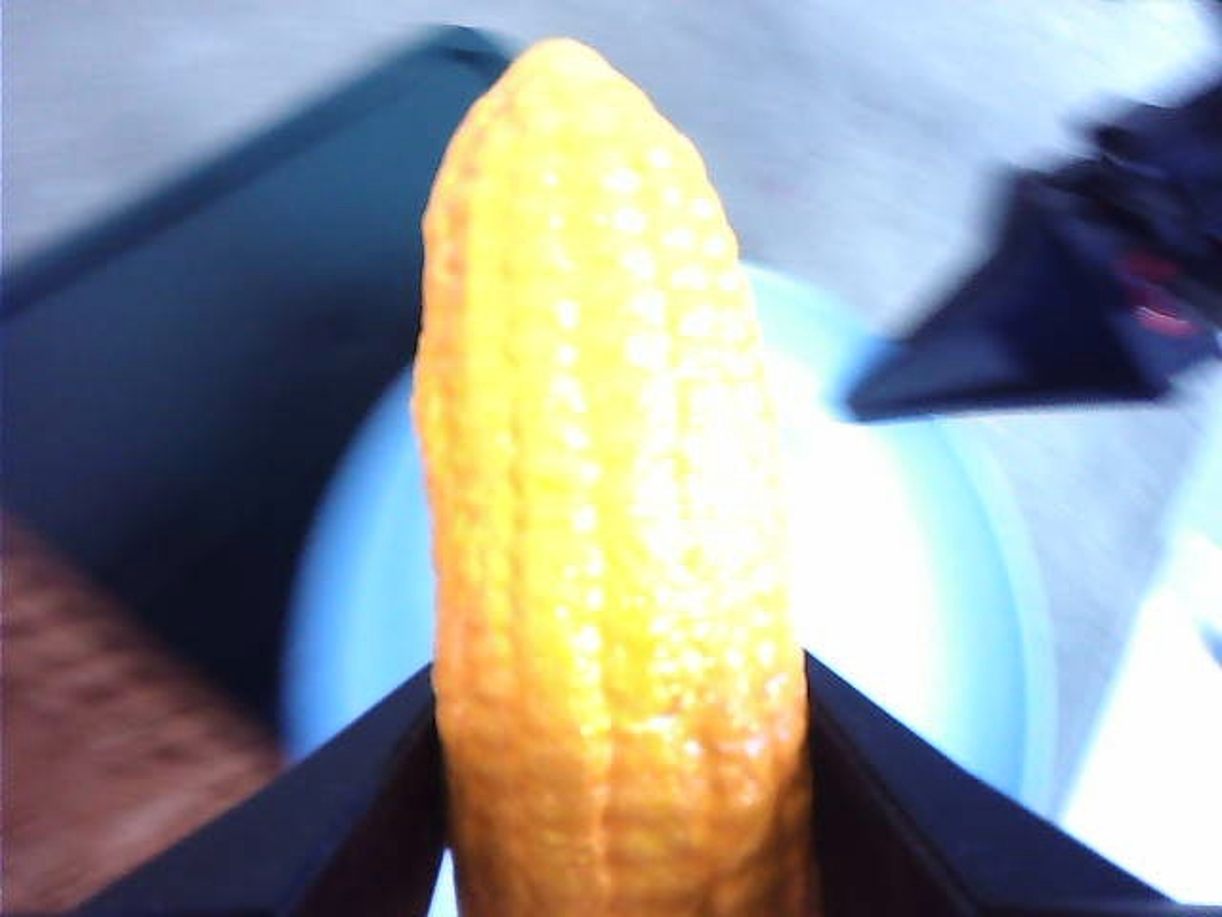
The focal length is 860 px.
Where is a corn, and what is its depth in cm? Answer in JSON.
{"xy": [602, 518], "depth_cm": 8.3}
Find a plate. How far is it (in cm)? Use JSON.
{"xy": [898, 612], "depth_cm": 30.3}
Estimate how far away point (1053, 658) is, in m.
0.367
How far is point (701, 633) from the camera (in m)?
0.084
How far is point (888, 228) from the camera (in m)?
0.429
